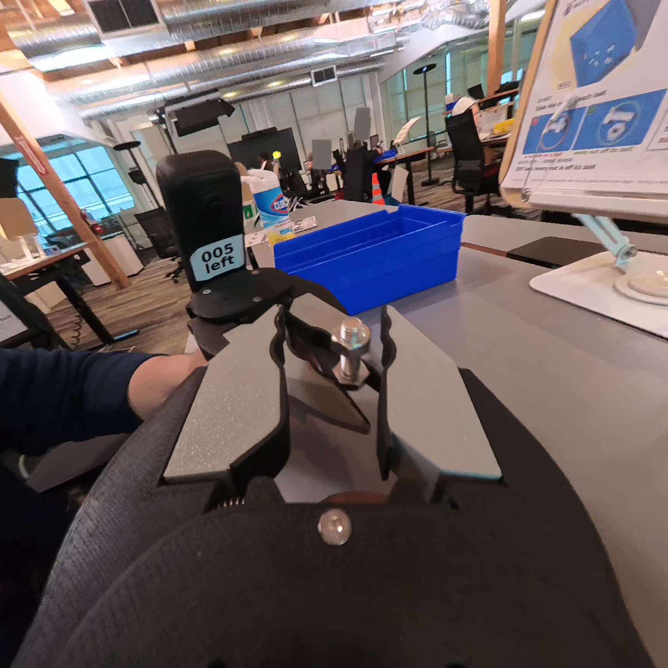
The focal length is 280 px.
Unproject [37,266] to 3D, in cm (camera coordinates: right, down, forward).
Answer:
(-180.1, -41.0, 170.0)

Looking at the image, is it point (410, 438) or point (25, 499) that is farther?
point (25, 499)

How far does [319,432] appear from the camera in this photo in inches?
10.76

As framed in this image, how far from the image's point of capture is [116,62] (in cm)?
403.1

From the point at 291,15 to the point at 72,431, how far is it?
5153mm

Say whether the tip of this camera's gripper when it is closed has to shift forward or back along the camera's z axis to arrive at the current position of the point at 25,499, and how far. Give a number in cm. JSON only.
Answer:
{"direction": "forward", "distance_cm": 11.4}

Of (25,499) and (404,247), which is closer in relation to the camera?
(25,499)

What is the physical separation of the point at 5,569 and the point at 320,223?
1177 millimetres

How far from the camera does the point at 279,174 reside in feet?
16.145

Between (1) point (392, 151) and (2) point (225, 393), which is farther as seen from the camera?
(1) point (392, 151)

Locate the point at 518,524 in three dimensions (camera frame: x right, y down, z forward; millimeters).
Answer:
(35, 36, 54)

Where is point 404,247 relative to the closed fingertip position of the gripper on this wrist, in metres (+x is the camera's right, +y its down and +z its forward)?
(0.103, -0.110, 0.254)

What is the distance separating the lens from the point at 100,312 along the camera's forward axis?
3710 millimetres

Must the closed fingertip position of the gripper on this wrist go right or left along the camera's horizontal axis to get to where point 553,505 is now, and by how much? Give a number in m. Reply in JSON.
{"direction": "right", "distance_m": 0.045}

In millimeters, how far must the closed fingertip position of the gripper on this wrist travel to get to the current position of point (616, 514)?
211

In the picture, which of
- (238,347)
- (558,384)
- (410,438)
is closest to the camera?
(410,438)

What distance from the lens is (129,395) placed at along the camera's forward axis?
1.047ft

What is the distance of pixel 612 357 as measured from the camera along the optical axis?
26.4 centimetres

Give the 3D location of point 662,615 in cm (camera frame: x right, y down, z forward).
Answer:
(15.7, 13.4, 13.4)

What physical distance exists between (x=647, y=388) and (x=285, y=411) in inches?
12.33

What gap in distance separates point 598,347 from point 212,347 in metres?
0.353

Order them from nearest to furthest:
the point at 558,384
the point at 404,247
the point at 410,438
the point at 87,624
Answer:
the point at 87,624, the point at 410,438, the point at 558,384, the point at 404,247

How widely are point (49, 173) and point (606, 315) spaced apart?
18.300 ft

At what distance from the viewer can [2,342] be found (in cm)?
61.7

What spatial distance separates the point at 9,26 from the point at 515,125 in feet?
16.783

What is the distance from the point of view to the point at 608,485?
0.595 ft

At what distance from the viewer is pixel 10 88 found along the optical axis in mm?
3615
